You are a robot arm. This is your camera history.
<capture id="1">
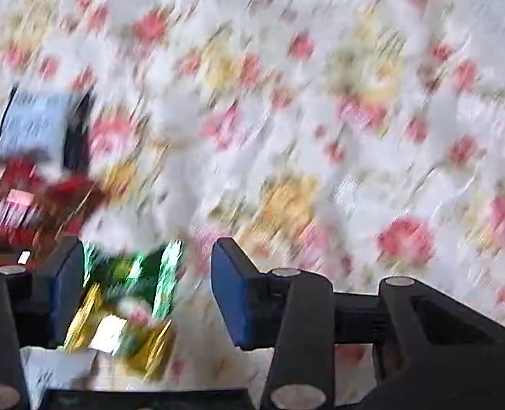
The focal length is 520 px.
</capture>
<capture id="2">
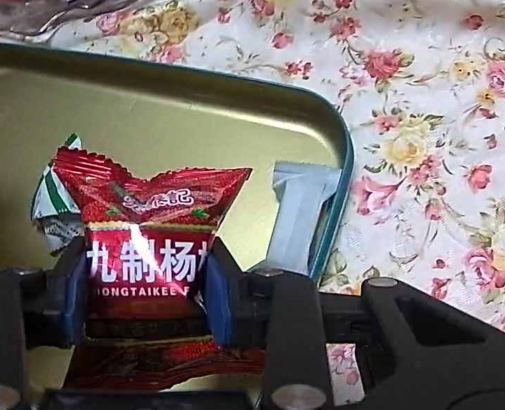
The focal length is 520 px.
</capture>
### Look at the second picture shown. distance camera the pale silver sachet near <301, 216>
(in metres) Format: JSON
{"answer_m": 0.261}

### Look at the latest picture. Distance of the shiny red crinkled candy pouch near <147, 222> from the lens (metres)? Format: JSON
{"answer_m": 0.126}

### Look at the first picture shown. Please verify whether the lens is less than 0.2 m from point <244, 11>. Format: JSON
{"answer": false}

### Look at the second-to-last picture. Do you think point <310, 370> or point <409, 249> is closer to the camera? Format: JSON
{"answer": "point <310, 370>"}

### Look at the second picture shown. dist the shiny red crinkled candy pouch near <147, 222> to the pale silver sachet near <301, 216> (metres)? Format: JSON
{"answer_m": 0.144}

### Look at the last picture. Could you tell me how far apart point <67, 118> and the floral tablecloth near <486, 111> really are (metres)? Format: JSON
{"answer_m": 0.270}

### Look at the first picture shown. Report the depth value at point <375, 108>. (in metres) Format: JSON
{"answer_m": 0.259}

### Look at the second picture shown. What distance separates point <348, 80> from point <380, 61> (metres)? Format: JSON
{"answer_m": 0.024}

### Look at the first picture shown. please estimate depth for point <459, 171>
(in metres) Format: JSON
{"answer_m": 0.241}

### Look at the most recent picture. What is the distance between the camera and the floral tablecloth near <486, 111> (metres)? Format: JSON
{"answer_m": 0.282}

